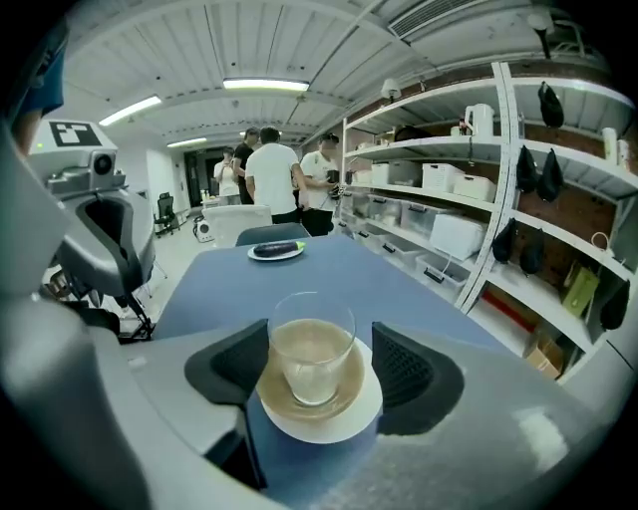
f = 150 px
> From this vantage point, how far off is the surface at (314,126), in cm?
378.7 centimetres
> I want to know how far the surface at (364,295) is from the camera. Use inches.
12.0 inches
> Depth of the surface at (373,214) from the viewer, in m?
1.645 metres
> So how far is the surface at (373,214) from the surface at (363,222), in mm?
209 millimetres
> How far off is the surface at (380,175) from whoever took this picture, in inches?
56.1 inches
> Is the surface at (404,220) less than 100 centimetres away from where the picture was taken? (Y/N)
N
